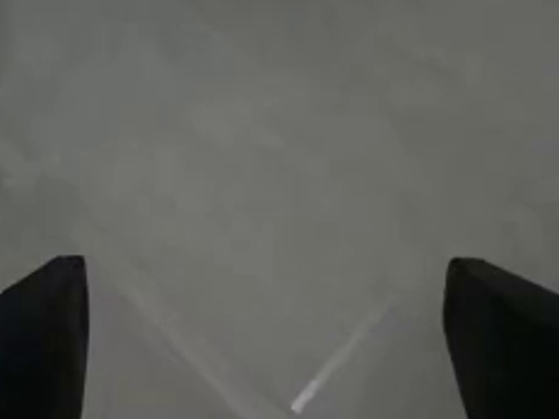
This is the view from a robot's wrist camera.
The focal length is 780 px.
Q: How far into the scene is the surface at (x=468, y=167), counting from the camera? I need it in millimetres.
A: 197 mm
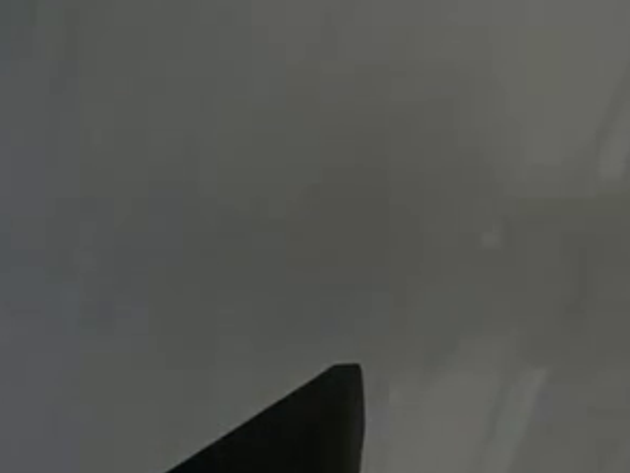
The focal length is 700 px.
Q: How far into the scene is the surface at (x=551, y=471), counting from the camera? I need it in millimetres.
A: 159 mm
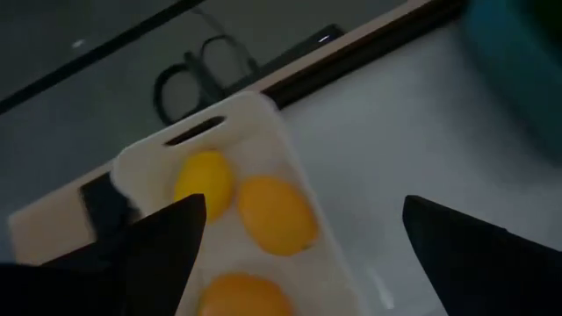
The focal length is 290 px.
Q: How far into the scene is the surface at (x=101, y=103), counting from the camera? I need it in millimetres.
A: 1267 mm
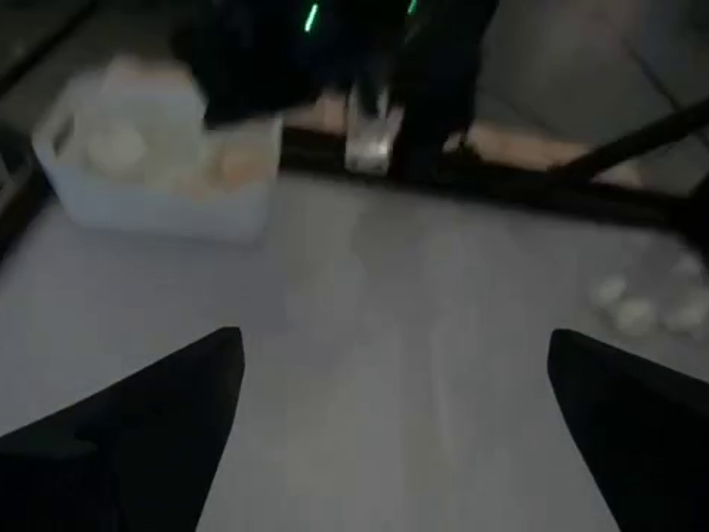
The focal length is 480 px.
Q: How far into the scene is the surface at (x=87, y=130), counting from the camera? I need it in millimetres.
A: 453 mm
